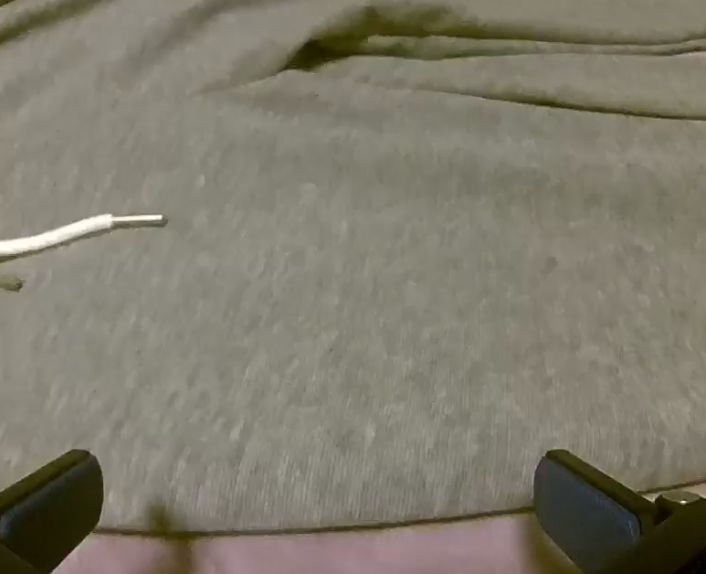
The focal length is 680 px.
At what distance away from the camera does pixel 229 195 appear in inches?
10.41

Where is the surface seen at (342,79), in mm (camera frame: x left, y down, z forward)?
(5, -96, 309)

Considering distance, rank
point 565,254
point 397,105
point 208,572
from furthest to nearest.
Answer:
point 397,105 > point 565,254 > point 208,572

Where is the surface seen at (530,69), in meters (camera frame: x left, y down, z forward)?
(-0.080, -0.097, 0.290)

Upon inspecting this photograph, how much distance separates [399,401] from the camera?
0.202 m

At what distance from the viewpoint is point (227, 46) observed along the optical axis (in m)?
0.336

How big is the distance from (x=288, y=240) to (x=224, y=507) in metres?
0.102

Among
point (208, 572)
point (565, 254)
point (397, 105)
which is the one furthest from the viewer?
point (397, 105)

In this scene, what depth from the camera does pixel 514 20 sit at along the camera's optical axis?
304mm

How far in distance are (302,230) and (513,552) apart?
13.6 cm

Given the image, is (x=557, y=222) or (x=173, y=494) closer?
(x=173, y=494)

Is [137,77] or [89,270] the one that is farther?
[137,77]

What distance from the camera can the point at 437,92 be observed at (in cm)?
29.6

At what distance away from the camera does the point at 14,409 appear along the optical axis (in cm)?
20.3

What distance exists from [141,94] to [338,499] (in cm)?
22.7

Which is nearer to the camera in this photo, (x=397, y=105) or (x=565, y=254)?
(x=565, y=254)

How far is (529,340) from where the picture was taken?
0.214 m

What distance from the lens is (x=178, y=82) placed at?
31.9cm

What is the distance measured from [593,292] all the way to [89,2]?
37.1 centimetres

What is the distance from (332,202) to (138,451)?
119 mm

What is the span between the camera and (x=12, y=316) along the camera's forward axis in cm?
22.6

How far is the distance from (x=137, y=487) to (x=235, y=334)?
0.060 m

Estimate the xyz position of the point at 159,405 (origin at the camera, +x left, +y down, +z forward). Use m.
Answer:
(0.060, 0.037, 0.205)
